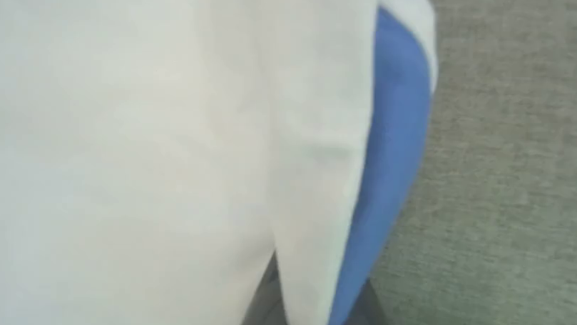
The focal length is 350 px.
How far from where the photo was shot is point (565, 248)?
0.253 ft

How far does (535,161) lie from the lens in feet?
0.259

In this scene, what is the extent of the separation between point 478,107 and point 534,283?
0.147 feet

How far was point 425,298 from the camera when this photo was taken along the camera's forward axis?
3.45 inches

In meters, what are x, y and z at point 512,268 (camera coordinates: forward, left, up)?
(0.081, -0.055, -0.026)

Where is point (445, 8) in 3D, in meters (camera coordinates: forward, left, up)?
(0.084, -0.037, 0.036)

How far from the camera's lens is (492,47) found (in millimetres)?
81

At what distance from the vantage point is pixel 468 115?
0.273 feet

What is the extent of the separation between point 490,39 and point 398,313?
7.2cm

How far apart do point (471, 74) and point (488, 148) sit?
0.059ft

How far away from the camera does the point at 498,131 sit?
0.266ft

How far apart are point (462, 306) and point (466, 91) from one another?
2.11 inches

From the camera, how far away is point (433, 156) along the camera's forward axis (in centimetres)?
8.6

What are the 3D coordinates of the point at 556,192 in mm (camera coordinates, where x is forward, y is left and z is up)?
(78, -62, -7)

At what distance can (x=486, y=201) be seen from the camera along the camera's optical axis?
82mm

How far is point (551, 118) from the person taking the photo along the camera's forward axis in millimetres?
78

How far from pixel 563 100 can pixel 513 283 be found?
0.044 metres
